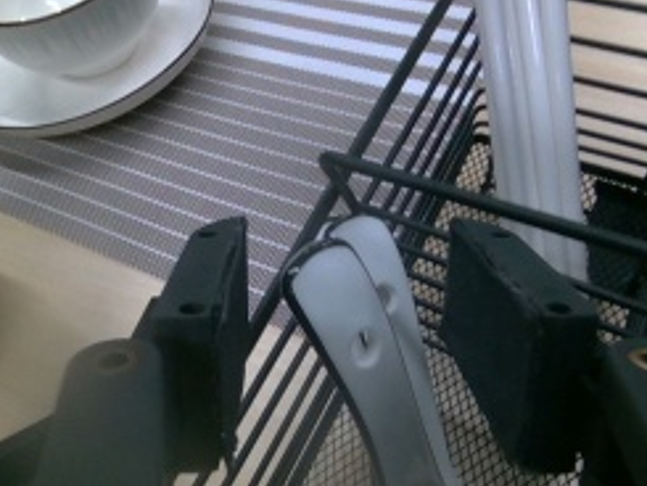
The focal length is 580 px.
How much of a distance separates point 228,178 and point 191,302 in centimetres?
23.5

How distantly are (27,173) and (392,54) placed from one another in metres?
0.225

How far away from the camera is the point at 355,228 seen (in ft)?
0.422

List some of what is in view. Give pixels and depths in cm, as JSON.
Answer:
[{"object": "tall white sticks", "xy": [529, 69], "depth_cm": 16.3}, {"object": "white spoon handles", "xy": [378, 347], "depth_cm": 10.7}]

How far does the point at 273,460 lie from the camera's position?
0.226 m

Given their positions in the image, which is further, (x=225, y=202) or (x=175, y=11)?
(x=175, y=11)

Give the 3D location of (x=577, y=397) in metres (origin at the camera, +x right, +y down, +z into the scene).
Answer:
(0.033, 0.020, 0.077)

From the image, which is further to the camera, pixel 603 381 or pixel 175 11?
pixel 175 11

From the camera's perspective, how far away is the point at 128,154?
323 millimetres

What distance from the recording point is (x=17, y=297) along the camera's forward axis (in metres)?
0.282

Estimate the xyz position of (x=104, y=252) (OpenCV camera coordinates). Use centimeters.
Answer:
(-11.3, 0.5, 29.0)

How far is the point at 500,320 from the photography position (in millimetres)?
84

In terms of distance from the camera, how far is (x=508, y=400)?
0.271ft

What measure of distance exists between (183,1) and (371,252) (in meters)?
0.319

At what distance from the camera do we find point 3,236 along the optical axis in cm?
30.4

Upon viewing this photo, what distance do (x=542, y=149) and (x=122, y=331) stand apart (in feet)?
0.644

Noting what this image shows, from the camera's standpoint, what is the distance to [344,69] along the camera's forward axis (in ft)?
1.105

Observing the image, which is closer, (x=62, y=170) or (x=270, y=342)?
(x=270, y=342)
